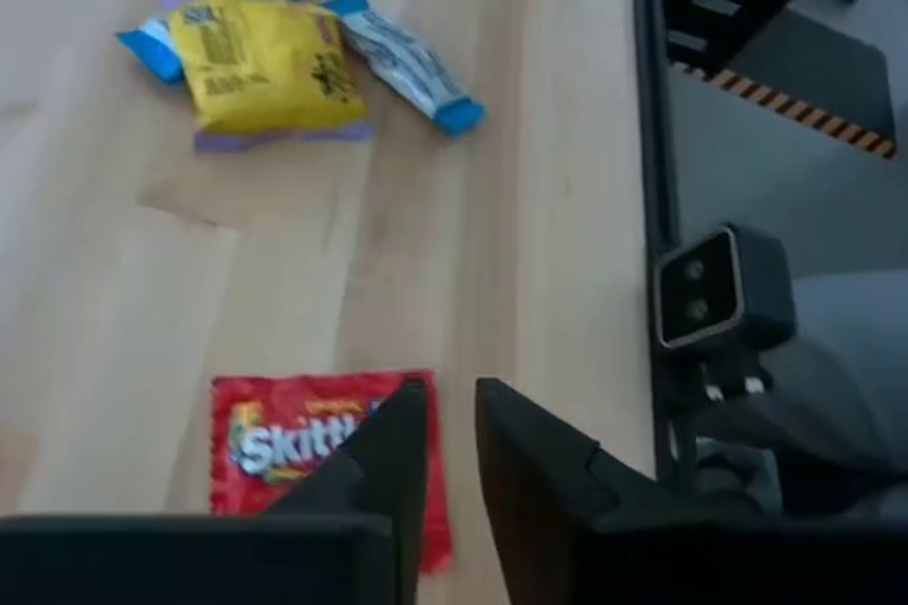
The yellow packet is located 7.3 inches from the end effector's fingertips.
